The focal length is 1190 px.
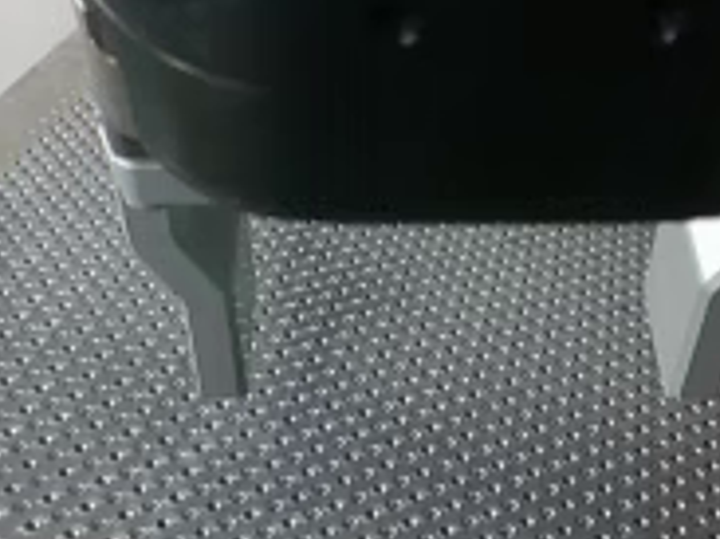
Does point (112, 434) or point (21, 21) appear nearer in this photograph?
point (112, 434)

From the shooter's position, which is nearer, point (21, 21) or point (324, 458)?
point (324, 458)

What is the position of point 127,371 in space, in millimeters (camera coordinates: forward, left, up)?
(692, 135, -60)

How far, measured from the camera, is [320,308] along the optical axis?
0.770 m

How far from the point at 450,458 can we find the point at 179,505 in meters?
0.153

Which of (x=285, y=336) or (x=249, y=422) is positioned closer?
(x=249, y=422)

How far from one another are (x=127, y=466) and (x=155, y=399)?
0.057 metres

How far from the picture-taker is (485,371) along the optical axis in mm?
732

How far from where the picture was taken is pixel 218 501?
2.003 ft

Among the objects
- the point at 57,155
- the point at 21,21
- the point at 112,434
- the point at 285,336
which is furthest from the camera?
the point at 21,21

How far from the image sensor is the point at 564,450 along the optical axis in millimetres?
677

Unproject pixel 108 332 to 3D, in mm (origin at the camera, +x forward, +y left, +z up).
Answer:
(722, 152, -38)

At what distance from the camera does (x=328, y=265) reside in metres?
0.814

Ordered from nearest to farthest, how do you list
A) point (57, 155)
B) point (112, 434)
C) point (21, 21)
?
point (112, 434) → point (57, 155) → point (21, 21)

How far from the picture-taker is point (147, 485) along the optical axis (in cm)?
61.4

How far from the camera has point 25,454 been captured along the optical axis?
62.5 cm

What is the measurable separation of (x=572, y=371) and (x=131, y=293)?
28.3 cm

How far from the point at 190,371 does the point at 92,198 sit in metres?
0.214

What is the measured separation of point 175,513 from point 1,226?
0.974 ft

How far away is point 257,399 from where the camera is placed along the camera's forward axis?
2.244ft

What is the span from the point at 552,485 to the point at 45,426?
0.913ft

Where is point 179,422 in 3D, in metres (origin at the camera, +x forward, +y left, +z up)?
(0.659, 0.100, -0.085)

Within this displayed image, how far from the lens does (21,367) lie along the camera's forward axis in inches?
26.91
